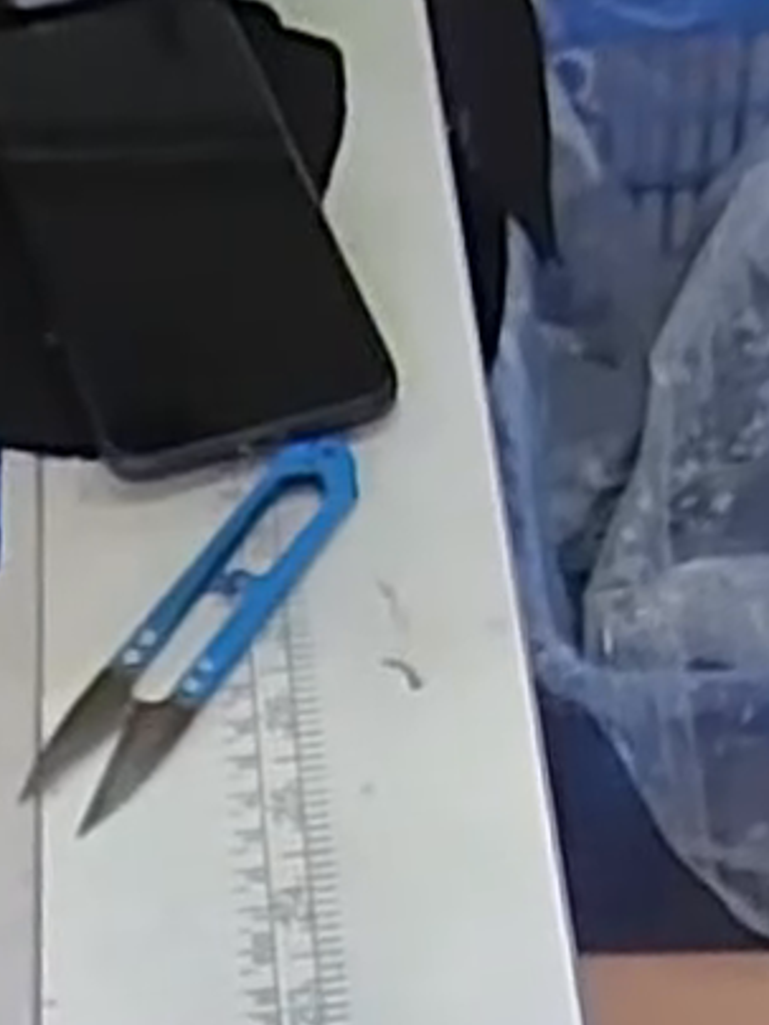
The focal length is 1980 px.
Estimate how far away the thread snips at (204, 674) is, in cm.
47.4
